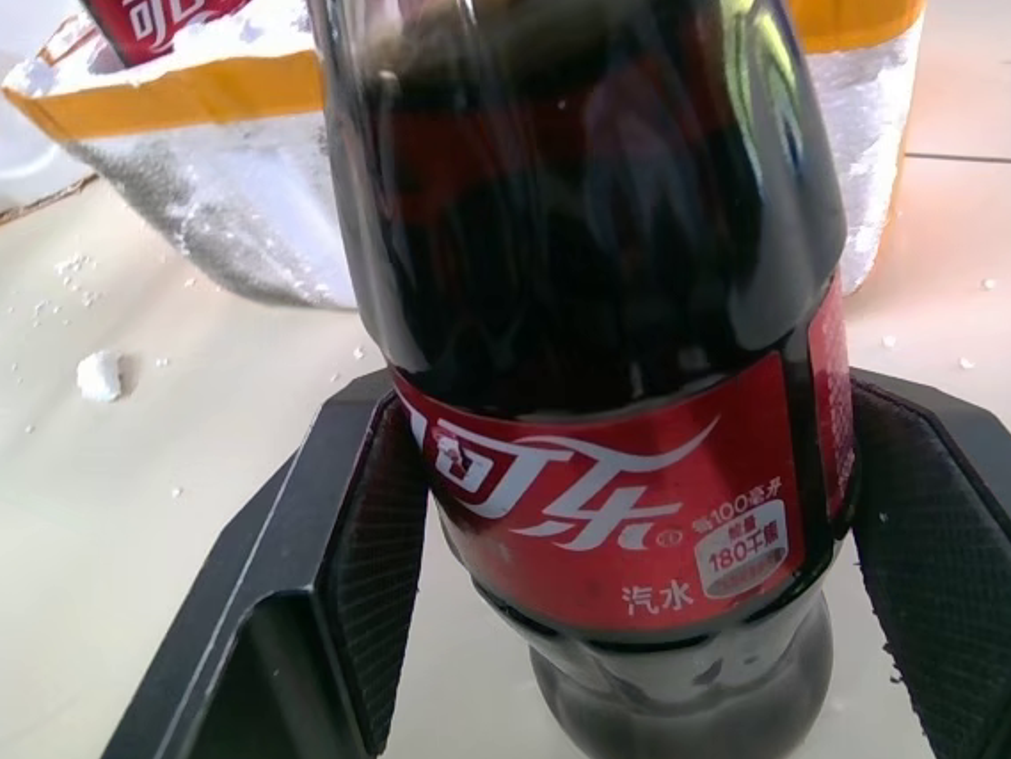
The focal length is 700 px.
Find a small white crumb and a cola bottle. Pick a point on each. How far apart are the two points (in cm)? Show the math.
Small white crumb: at (100, 374), depth ~ 27.1 cm
Cola bottle: at (617, 384), depth ~ 6.0 cm
Offset in the image plane ~ 17.5 cm
Depth offset = 27.1 - 6.0 = 21.1 cm
Total distance = sqrt(offset in the image plane**2 + depth offset**2) = sqrt(17.5**2 + 21.1**2) = 27.4 cm
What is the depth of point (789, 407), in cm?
6.6
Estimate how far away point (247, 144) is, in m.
0.19
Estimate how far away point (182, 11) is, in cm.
19.7
